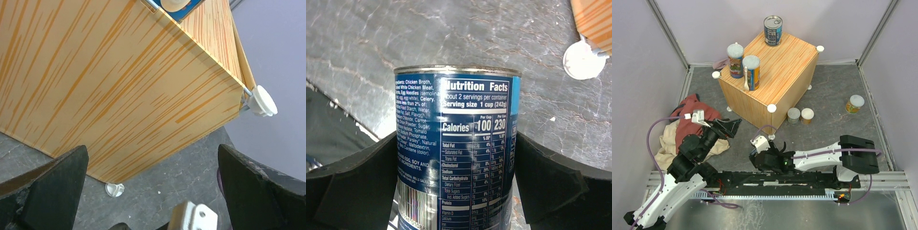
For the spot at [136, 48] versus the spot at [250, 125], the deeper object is the spot at [250, 125].
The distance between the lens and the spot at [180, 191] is 21.0 inches.
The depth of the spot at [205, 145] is 28.3 inches.
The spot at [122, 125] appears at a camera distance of 11.7 inches.
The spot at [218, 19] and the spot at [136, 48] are 8.2 inches apart.
